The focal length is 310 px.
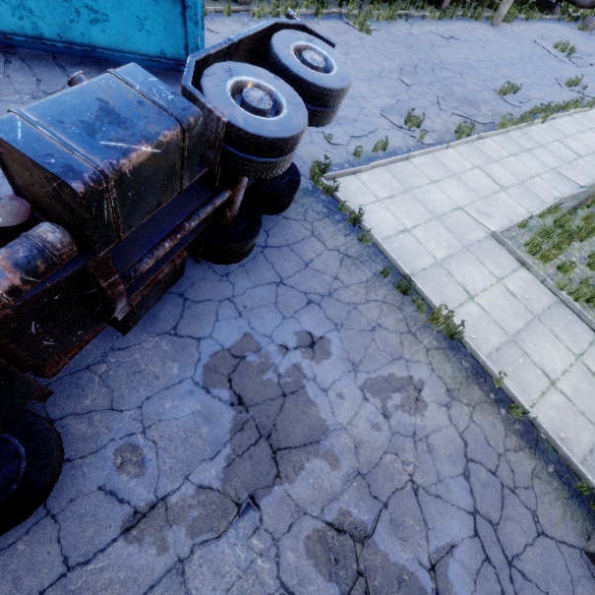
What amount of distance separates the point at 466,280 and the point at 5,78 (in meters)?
11.2

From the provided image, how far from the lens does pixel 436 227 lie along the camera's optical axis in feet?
24.3

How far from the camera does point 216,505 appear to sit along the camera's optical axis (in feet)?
12.3

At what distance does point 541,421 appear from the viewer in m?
5.16

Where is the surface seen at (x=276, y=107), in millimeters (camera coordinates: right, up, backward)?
(-257, 2332, -3845)

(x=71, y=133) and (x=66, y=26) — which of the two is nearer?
(x=71, y=133)

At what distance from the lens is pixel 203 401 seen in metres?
4.34

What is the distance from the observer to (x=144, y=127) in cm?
249

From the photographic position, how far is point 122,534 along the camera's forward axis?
345cm

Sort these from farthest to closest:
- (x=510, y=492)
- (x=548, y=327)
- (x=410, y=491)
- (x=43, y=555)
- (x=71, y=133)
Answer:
(x=548, y=327) > (x=510, y=492) > (x=410, y=491) > (x=43, y=555) > (x=71, y=133)

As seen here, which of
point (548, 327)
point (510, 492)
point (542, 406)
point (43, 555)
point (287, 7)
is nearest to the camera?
point (43, 555)

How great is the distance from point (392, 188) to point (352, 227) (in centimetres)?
200

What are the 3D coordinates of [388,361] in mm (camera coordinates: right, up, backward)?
(1523, -1068, -5295)

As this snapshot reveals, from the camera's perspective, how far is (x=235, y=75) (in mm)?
3616

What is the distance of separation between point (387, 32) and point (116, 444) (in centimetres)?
1784

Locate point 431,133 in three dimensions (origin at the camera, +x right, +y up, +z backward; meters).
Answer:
(4.14, 5.09, -9.79)

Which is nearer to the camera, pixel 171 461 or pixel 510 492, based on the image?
pixel 171 461

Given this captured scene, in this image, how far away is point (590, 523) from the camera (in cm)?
463

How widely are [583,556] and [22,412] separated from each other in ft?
24.2

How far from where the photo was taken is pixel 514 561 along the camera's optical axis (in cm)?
416

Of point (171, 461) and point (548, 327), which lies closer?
point (171, 461)

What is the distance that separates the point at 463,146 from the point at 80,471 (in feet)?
39.1

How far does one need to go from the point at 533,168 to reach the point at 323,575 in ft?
39.2
